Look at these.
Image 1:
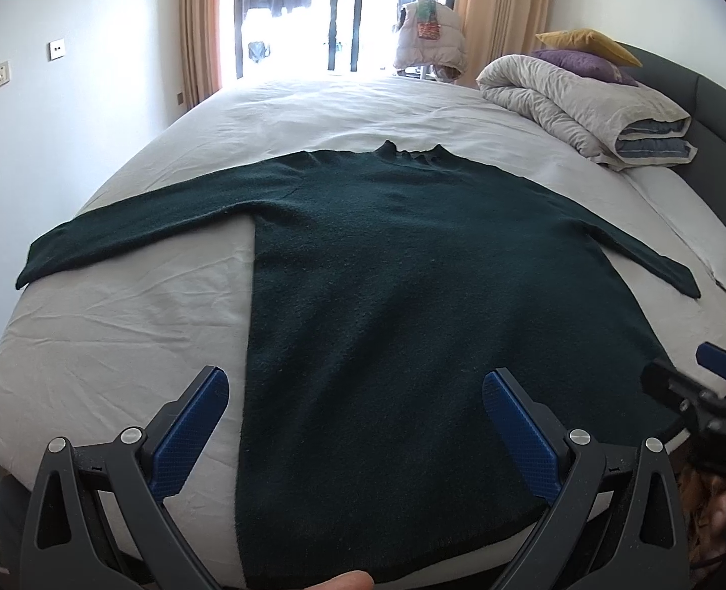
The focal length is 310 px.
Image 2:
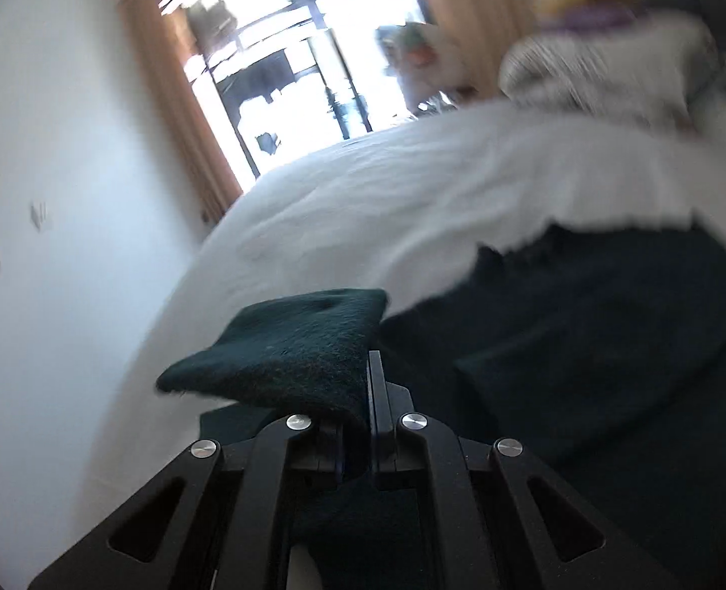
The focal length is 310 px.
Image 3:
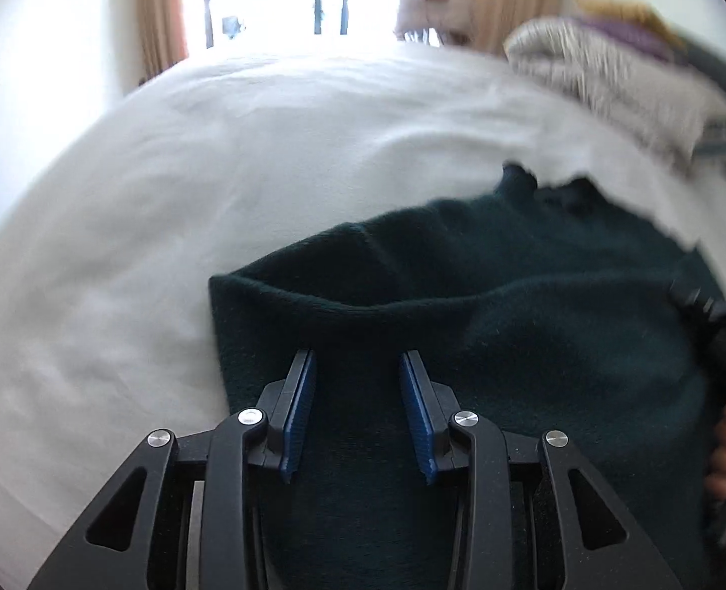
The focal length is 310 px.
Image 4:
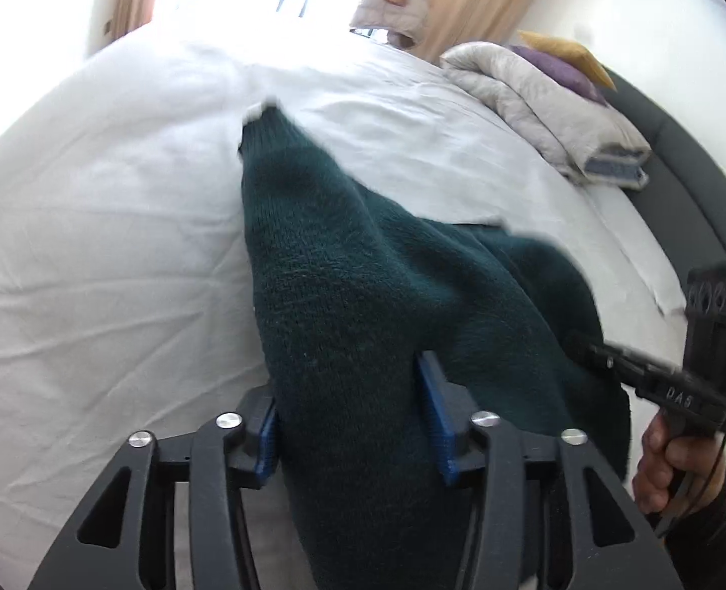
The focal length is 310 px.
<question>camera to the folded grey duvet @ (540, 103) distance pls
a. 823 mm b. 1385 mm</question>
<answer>a. 823 mm</answer>
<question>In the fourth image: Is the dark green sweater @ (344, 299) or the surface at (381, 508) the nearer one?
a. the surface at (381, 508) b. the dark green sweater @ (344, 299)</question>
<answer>a. the surface at (381, 508)</answer>
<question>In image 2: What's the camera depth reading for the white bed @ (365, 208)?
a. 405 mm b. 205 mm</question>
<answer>a. 405 mm</answer>
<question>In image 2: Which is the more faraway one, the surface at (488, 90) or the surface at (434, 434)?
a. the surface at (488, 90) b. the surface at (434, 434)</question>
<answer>a. the surface at (488, 90)</answer>
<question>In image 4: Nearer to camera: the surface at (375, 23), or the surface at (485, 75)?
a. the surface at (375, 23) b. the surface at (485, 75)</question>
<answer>b. the surface at (485, 75)</answer>
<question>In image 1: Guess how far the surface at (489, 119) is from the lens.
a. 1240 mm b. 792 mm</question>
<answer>b. 792 mm</answer>
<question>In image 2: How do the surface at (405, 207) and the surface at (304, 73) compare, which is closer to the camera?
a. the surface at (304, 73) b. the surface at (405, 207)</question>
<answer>b. the surface at (405, 207)</answer>
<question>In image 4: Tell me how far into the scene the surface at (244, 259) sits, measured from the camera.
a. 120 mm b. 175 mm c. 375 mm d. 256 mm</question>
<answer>b. 175 mm</answer>
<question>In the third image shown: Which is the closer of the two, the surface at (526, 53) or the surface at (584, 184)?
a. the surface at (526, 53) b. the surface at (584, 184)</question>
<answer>b. the surface at (584, 184)</answer>
